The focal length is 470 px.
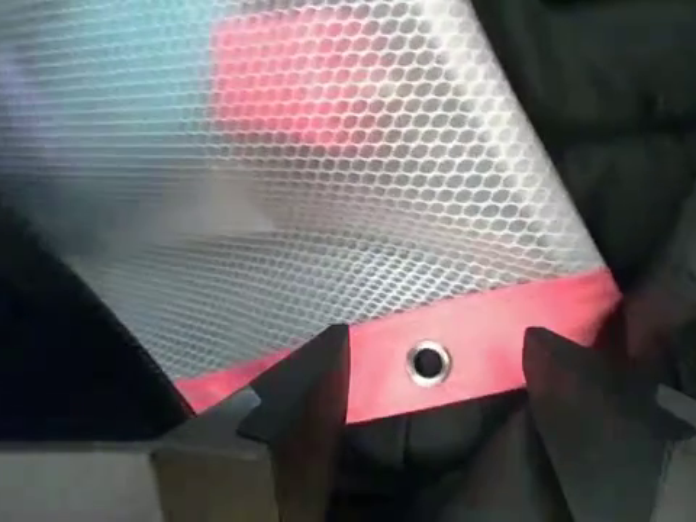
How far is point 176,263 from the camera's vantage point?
0.154 metres

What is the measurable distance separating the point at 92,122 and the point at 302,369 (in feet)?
0.334

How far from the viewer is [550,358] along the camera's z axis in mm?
86

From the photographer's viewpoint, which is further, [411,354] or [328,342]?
[411,354]

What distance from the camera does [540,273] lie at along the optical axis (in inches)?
4.52

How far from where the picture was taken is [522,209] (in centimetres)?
10.9

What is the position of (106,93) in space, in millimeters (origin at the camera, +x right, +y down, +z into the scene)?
(-64, -45, 132)

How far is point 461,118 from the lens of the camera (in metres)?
0.105

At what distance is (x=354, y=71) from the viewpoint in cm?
10.8

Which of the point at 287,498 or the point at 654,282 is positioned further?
the point at 654,282

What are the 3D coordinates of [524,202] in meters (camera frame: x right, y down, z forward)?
(0.042, -0.014, 0.109)

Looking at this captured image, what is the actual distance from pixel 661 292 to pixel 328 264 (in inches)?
3.41

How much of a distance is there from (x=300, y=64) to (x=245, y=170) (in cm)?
3.3

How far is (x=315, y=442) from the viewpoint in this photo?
0.076 meters

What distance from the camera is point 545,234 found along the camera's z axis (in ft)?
0.364

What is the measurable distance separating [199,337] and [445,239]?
8.3cm

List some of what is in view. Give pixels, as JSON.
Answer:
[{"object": "mesh pouch", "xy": [322, 203]}]
